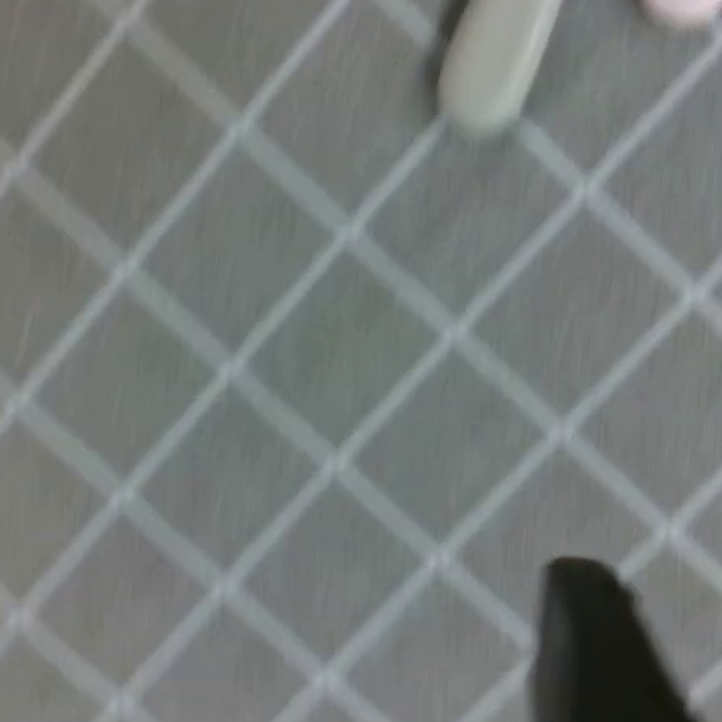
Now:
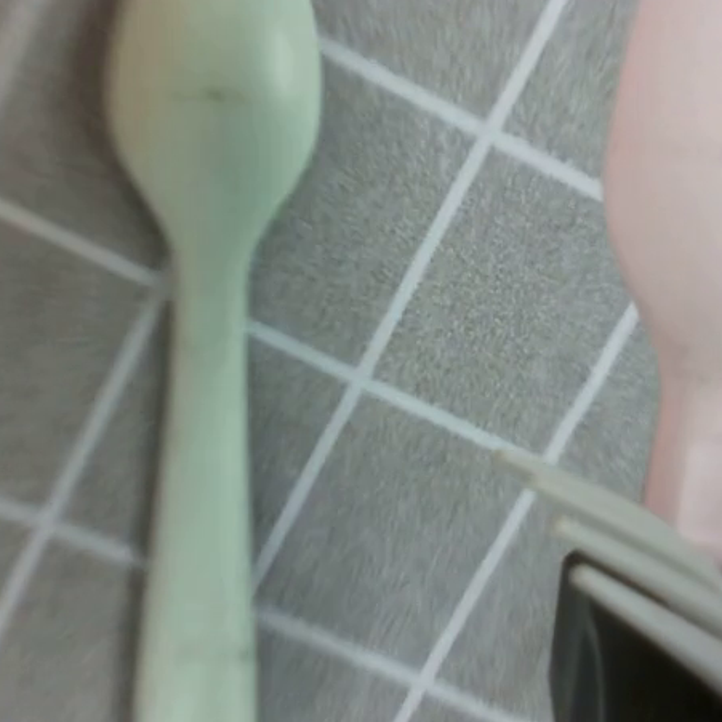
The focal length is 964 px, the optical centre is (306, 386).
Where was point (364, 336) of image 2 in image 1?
out of view
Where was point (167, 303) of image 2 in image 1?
out of view
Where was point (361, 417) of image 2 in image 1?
out of view
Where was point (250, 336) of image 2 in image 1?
out of view
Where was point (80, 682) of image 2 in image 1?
out of view
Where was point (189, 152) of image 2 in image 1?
out of view
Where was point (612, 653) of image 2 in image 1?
on the gripper
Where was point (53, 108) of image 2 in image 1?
out of view
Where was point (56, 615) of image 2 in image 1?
out of view
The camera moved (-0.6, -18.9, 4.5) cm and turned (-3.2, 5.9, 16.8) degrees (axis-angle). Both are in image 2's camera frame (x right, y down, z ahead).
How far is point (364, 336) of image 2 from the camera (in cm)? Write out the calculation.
Same point in image 1: out of view, so can't triangulate
Depth ≈ 17.3 cm
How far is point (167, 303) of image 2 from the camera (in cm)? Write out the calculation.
Same point in image 1: out of view, so can't triangulate
Depth ≈ 17.0 cm
